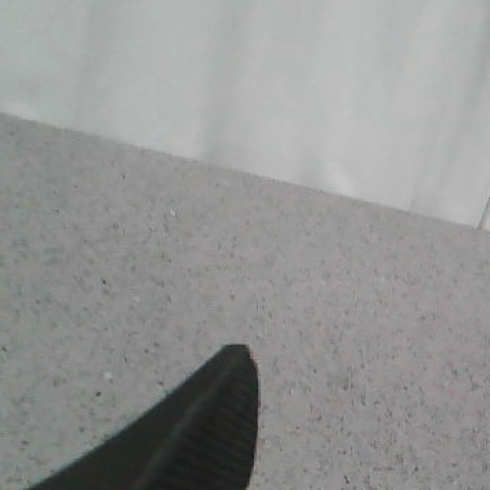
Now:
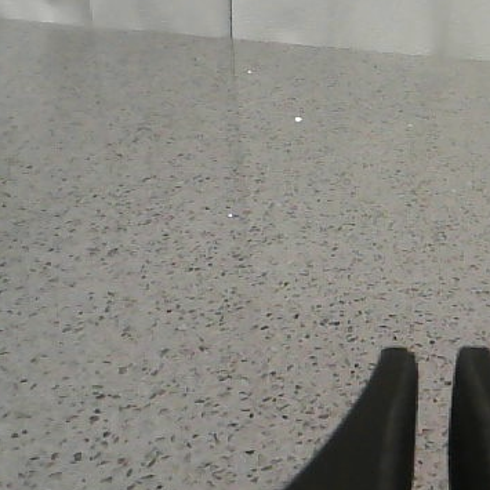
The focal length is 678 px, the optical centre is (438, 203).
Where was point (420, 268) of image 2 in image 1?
out of view
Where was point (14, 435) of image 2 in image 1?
out of view
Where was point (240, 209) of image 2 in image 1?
out of view
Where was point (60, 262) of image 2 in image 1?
out of view
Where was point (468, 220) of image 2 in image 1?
hidden
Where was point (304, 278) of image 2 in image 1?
out of view
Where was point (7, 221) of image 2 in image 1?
out of view
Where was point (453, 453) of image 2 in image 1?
on the gripper
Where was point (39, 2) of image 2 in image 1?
out of view
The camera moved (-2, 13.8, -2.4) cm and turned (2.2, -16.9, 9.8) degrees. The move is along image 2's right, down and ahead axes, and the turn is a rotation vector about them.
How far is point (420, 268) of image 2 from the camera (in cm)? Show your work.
In image 1: out of view, so can't triangulate
Depth ≈ 29.3 cm
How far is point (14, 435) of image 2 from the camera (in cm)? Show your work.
In image 1: out of view, so can't triangulate
Depth ≈ 19.5 cm
